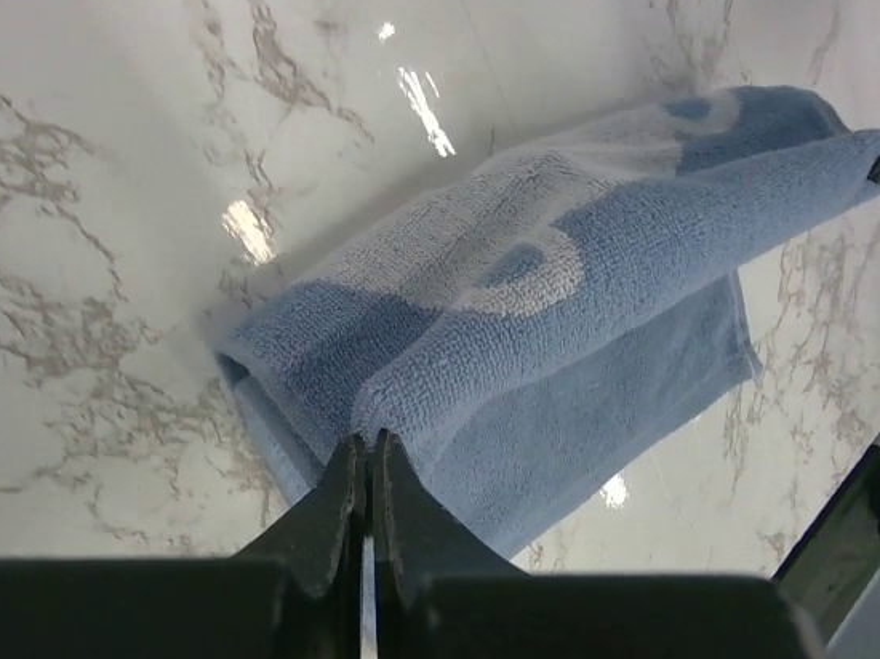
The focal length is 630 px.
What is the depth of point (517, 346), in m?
0.164
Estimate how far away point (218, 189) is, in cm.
18.4
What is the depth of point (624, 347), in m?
0.278
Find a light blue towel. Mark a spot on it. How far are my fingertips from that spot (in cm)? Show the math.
Where the fingertips would meet: at (370, 447), depth ≈ 14.9 cm
Light blue towel: at (540, 317), depth ≈ 16.6 cm
Forward = object depth - fingertip depth = 16.6 - 14.9 = 1.7 cm
Right of the fingertips ≈ 4.5 cm
Down from the fingertips ≈ -3.2 cm
Distance = √(forward² + right² + down²) = √(1.7² + 4.5² + (-3.2)²) = 5.8 cm
